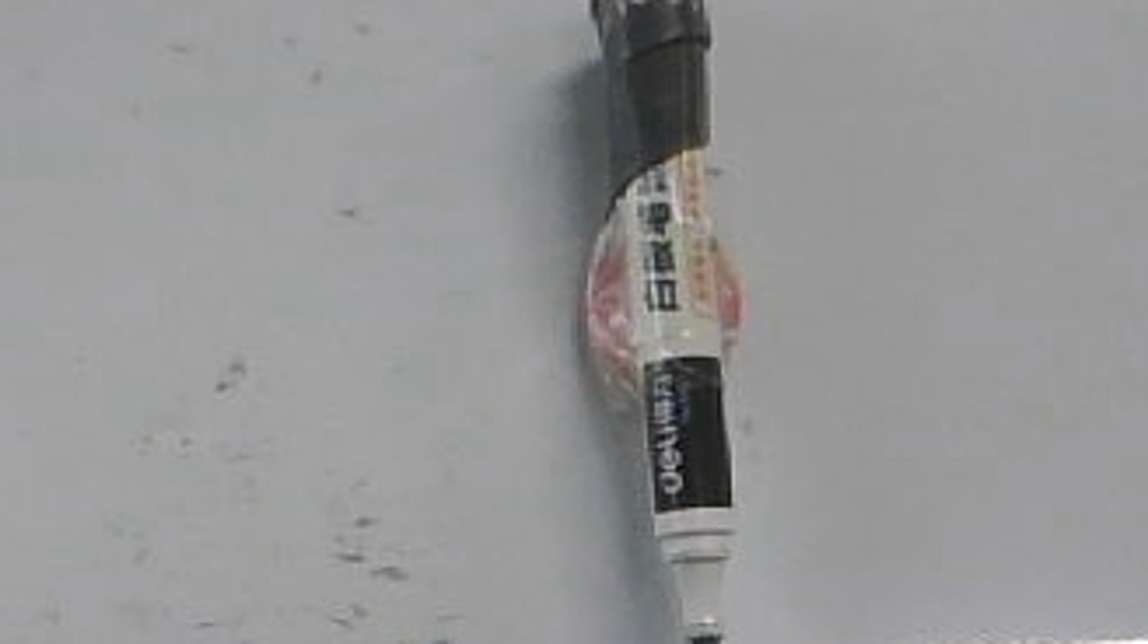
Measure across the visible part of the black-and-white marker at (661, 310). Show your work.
True size ≈ 1.7 cm
Edge pixels: (628, 313), (723, 307)
Size in pixels = √((723 - 628)² + (313 - 307)²) = 95 px
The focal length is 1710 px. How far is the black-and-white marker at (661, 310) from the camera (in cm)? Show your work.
Depth = focal length · true size / size in pixels = 1710 · 1.7 / 95 = 30.6 cm
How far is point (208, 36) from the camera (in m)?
0.352
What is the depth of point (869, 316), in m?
0.335
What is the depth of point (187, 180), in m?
0.347
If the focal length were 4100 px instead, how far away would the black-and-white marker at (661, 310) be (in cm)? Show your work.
Depth = focal length · true size / size in pixels = 4100 · 1.7 / 95 = 73.4 cm
